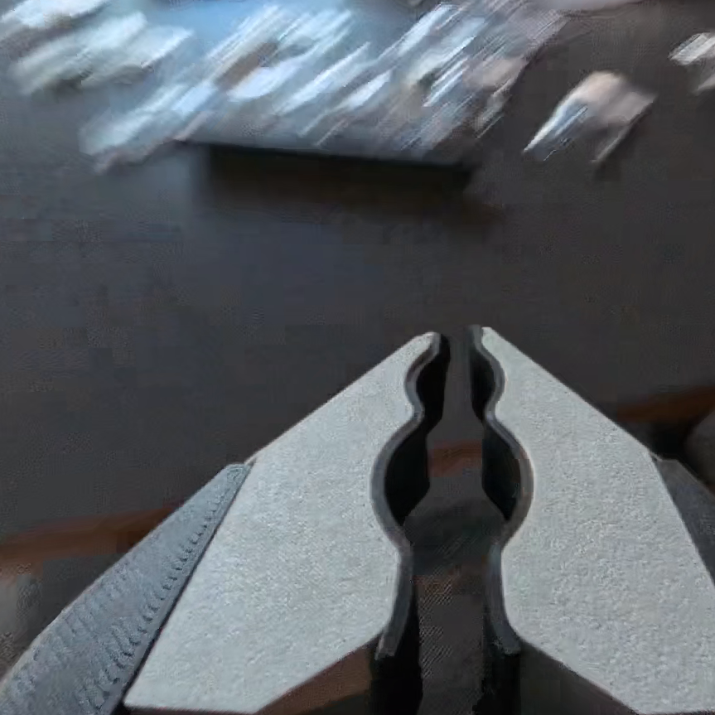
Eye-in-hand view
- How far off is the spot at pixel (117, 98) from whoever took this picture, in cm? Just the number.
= 43.2
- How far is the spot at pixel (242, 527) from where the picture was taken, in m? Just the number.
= 0.088
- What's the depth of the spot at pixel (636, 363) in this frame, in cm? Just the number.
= 28.2
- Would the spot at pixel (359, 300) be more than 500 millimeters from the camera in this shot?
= No
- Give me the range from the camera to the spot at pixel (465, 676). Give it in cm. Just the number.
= 115.2
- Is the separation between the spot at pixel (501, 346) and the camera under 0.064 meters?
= No
